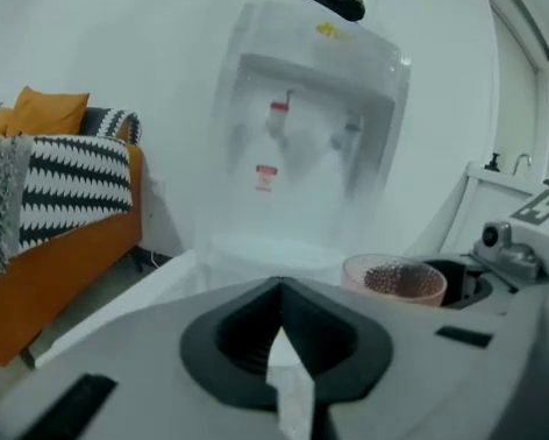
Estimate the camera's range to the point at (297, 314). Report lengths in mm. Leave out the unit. 89
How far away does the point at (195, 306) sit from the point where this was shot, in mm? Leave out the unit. 77
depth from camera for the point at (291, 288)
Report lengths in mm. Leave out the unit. 94
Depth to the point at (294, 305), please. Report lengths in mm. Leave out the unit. 91
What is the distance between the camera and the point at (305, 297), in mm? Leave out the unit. 82
